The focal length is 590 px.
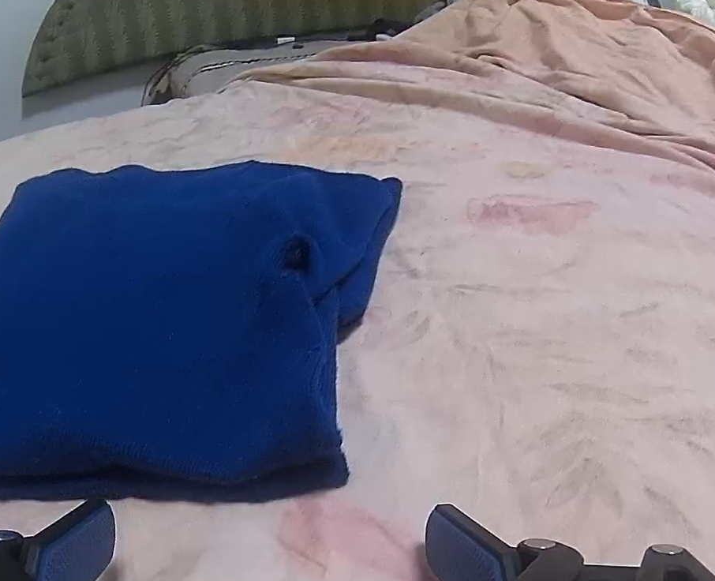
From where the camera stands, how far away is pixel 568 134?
0.458 metres

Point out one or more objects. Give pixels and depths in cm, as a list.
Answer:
- dark blue knitted garment [129,332]: 22.1 cm
- rumpled orange blanket [642,80]: 57.9 cm
- pink bedspread [563,356]: 23.1 cm

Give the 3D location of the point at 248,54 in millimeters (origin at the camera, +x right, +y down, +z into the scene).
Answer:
(-234, -553, 1279)

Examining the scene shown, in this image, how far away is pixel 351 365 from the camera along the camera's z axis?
236 millimetres

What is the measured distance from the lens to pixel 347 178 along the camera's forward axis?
0.338 meters

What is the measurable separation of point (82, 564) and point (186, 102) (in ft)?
2.297

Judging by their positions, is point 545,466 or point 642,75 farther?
point 642,75

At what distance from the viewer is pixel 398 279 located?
292 millimetres

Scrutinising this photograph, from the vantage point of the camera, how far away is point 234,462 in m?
0.175

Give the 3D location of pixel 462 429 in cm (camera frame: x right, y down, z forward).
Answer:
(3.7, 4.8, 20.1)

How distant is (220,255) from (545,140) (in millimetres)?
309

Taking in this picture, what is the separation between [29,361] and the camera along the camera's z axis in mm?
207

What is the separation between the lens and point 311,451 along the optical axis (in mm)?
174

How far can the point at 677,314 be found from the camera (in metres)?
0.252

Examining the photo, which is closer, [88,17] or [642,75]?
[642,75]

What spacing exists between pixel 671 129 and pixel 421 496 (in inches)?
16.17

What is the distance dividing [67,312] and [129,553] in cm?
11.6

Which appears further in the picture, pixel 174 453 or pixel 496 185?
pixel 496 185
